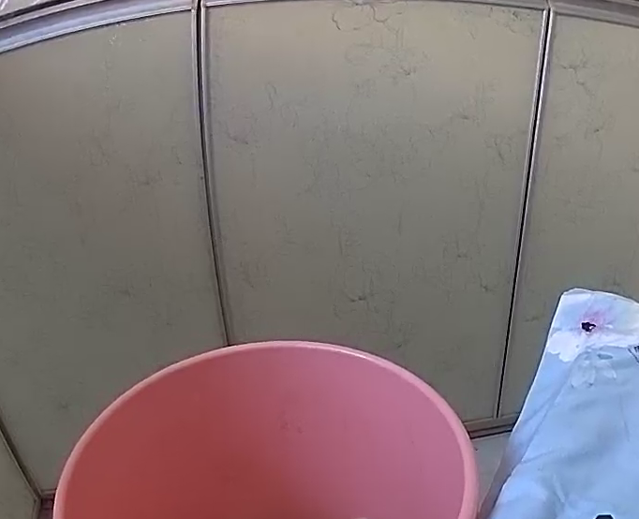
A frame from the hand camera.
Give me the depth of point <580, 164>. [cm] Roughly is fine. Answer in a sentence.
It's 71 centimeters away.
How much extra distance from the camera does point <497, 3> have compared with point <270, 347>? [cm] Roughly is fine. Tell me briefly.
Around 24 centimeters deeper.
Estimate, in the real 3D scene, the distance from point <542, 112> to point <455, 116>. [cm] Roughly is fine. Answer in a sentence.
I get 11 centimeters.
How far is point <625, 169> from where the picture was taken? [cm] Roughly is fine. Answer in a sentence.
That's 72 centimeters.
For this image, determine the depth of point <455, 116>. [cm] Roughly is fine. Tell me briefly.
About 67 centimeters from the camera.
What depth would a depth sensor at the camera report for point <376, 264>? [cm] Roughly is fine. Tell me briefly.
74 centimeters, roughly.
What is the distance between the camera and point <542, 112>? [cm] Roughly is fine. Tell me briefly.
About 68 centimeters from the camera.
